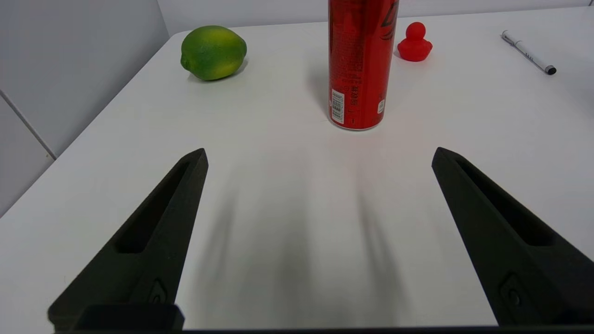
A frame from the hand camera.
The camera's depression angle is 42 degrees.
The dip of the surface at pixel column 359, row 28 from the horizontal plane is 87 degrees.
